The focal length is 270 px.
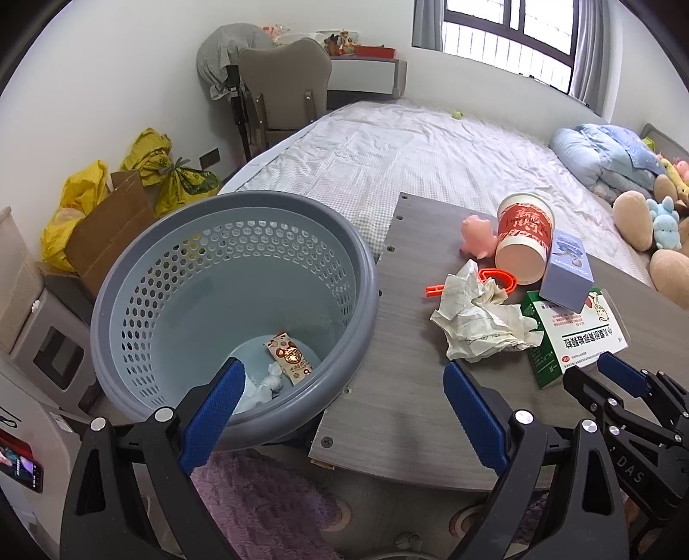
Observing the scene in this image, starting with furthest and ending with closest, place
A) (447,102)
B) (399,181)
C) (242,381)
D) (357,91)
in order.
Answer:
(447,102)
(357,91)
(399,181)
(242,381)

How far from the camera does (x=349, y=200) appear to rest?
1.569ft

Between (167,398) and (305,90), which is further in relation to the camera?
(305,90)

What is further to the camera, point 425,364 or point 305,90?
point 305,90

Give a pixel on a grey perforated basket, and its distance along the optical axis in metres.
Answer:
[129, 276], 0.212 metres

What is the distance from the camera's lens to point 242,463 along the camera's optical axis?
0.251 m

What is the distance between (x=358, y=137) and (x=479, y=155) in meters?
0.404

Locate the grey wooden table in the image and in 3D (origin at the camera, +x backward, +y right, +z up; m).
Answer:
(414, 388), at (-0.168, 0.047, -0.068)

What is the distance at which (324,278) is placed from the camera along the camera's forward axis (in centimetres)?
30.3

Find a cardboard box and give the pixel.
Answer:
(108,233)

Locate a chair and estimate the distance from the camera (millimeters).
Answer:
[280, 86], 941 millimeters

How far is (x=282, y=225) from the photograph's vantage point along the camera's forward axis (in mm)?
297

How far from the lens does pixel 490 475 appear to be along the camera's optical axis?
0.122m

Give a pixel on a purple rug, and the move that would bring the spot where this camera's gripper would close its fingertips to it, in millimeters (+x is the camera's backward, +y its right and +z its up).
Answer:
(259, 508), offset (-68, -92, -201)

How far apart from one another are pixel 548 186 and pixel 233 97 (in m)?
1.488

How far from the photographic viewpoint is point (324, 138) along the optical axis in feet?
2.323

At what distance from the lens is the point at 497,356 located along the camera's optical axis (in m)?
0.180

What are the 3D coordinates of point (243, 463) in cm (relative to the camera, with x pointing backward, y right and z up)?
(-25.3, -12.2, -21.3)

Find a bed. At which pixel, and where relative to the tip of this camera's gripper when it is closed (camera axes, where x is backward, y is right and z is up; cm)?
(431, 151), offset (-55.3, 25.9, 44.4)

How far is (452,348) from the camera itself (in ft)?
0.560

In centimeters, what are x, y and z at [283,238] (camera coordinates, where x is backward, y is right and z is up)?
(-31.0, -7.4, 6.1)

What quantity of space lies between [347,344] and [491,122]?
5.443 feet

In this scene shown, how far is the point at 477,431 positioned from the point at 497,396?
1.5 cm
